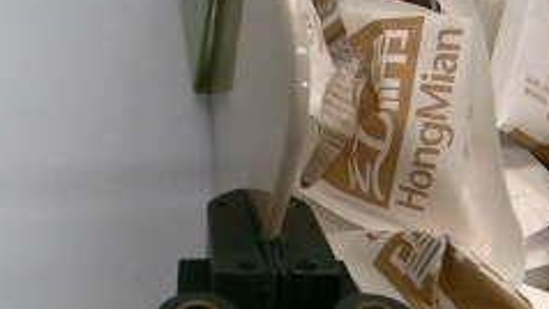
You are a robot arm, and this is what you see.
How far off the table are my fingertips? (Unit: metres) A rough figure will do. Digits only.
0.05
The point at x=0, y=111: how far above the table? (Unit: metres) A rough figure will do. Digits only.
0.00
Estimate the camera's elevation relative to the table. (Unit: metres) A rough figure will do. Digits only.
0.15
